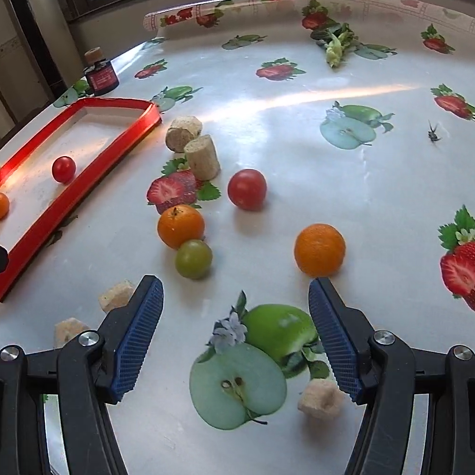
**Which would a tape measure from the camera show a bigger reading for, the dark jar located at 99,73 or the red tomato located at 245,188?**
the dark jar

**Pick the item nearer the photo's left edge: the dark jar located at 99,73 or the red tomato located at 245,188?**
the dark jar

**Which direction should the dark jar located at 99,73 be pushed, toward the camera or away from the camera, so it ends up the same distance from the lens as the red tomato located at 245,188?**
toward the camera

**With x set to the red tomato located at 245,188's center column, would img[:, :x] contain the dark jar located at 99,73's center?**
yes

